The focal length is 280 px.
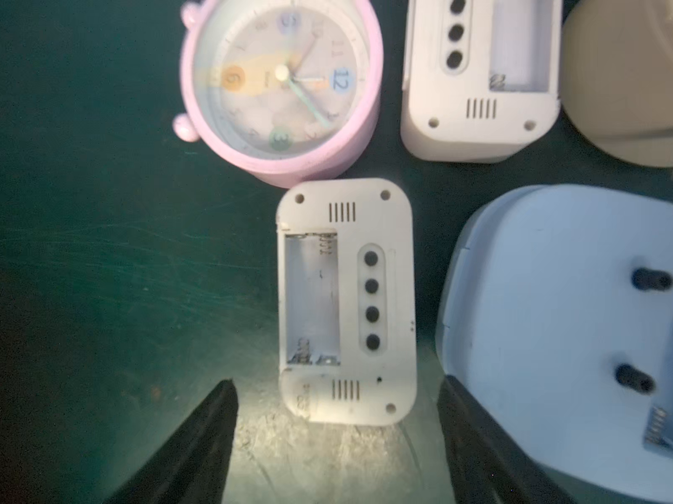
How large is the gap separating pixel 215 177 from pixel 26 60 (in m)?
0.140

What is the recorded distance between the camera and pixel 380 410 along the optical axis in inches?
4.12

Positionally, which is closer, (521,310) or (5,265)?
(521,310)

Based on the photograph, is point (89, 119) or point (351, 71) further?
point (89, 119)

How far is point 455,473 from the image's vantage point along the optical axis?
0.290 ft

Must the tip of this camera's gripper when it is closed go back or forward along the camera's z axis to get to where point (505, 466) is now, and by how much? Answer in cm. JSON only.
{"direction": "back", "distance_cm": 3.2}

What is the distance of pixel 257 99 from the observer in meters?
0.117

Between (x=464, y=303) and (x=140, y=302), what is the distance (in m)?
0.157

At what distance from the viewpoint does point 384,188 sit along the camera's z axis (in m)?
0.108

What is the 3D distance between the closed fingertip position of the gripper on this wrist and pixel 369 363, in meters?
0.018

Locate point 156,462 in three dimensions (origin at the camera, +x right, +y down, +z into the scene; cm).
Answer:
(-4.1, 4.5, 6.4)

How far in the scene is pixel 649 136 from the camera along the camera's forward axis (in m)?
0.108

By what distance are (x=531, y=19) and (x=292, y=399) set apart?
16.6 centimetres

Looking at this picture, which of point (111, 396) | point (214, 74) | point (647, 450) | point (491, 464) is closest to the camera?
point (491, 464)

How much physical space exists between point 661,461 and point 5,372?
293mm

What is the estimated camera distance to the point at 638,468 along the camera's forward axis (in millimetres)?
91

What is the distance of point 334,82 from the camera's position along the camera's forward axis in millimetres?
114

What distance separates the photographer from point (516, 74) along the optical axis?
113 mm

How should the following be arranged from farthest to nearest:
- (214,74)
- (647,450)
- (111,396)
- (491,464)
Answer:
(111,396) → (214,74) → (647,450) → (491,464)

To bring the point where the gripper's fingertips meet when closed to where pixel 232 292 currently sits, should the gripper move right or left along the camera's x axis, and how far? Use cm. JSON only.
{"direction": "left", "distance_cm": 5.5}

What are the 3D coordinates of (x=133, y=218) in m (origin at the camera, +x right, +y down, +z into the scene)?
(-0.110, -0.017, 0.149)

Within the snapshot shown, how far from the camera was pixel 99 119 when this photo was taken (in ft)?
0.503

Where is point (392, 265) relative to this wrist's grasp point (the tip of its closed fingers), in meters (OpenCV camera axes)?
(0.019, -0.045, 0.011)

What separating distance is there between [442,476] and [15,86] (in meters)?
0.305

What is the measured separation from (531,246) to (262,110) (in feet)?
0.370

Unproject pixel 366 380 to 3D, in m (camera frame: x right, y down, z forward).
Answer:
(0.011, 0.044, 0.106)

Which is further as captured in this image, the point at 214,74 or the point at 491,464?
the point at 214,74
